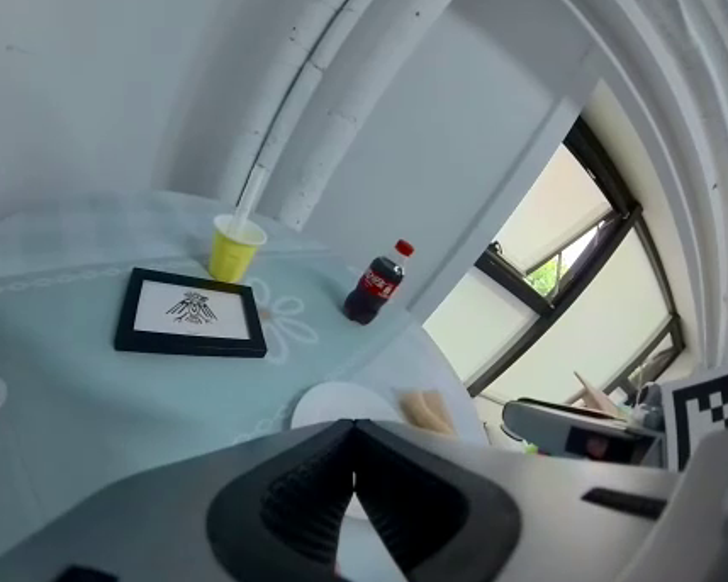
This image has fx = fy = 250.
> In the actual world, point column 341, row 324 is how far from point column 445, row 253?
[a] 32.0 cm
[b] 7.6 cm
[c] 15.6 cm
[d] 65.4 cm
d
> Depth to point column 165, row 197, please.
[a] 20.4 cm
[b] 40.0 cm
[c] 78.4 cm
b
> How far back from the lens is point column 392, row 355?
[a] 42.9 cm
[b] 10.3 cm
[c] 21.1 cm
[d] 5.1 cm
a
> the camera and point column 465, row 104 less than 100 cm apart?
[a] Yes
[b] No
a
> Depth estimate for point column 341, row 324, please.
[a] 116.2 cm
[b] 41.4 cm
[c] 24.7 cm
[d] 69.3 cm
b
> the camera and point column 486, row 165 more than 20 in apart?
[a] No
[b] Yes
b
